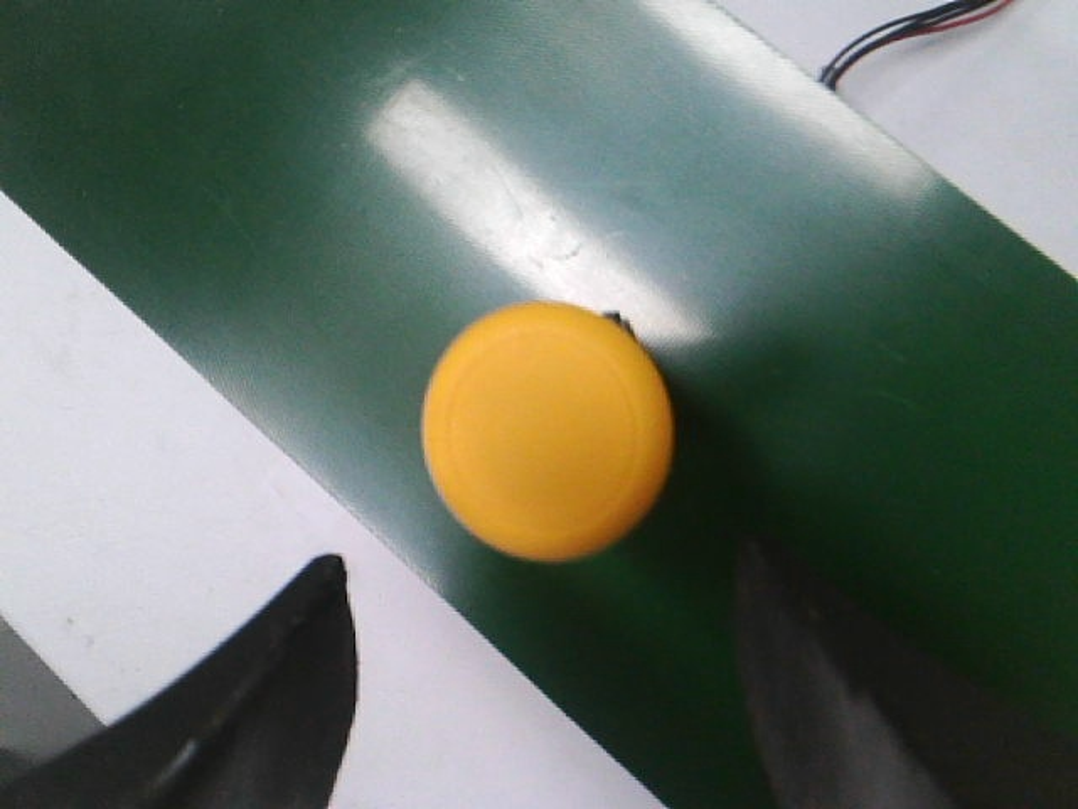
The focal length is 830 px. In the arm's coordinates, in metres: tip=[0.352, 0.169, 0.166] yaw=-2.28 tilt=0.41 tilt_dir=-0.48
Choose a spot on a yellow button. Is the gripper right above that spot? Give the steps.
Yellow button: pixel (548, 420)
Spot straight below the gripper: (585, 534)
Error right in the image: about -0.001 m
Error up in the image: about 0.027 m
Image right, in the arm's axes = (cos(yaw), sin(yaw)) = (cos(-2.28), sin(-2.28)) = (-0.651, -0.759)
Image up, in the arm's axes = (-sin(yaw), cos(yaw)) = (0.759, -0.651)
Move = error right * image right + error up * image up = -0.001 * (-0.651, -0.759) + 0.027 * (0.759, -0.651) = (0.021, -0.017) m
Target = tip + move = (0.352, 0.169) + (0.021, -0.017) = (0.373, 0.152) m
Length of the move = sqrt(0.021^2 + (-0.017)^2) = 0.027 m
Lined up (within 0.02 m)? 0.027 >= 0.02, so no
